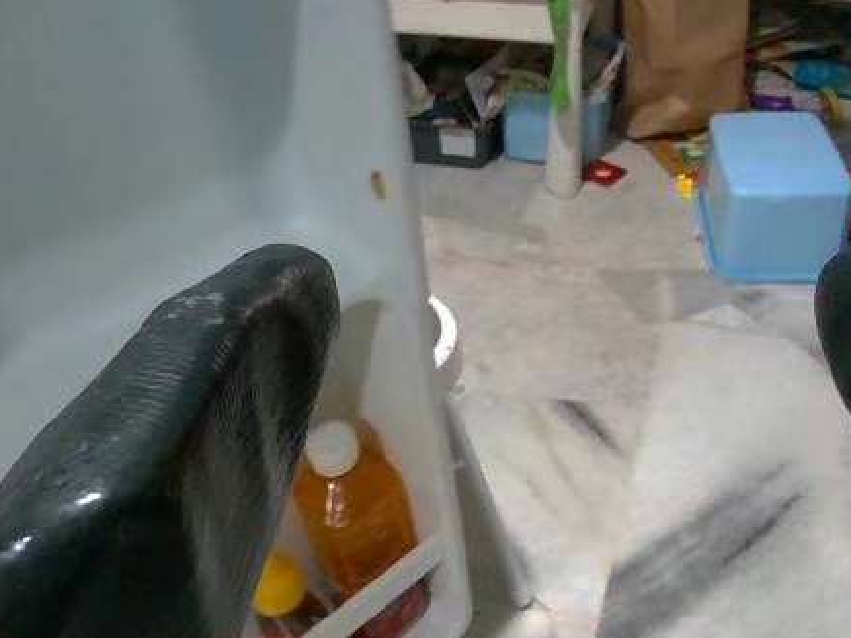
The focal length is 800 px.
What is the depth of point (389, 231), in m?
0.38
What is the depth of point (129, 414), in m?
0.06
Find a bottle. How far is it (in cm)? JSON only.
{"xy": [352, 498], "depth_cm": 49.7}
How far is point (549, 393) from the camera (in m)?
1.13
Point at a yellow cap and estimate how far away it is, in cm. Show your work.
Pixel: (282, 586)
Opposite edges: (273, 614), (291, 559)
Span in pixels = √((291 - 273)² + (614 - 559)²) = 58 px
Physical span ≈ 3.6 cm
Depth = focal length · physical span / span in pixels = 800 · 3.6 / 58 = 49.7 cm
